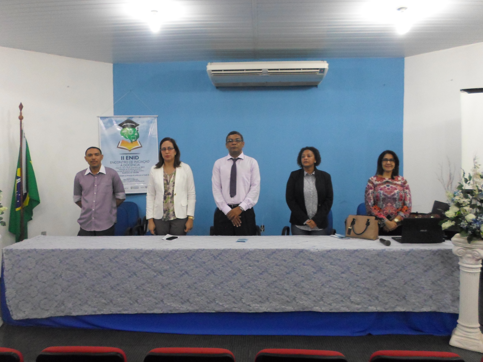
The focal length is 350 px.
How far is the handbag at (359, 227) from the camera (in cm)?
337.8
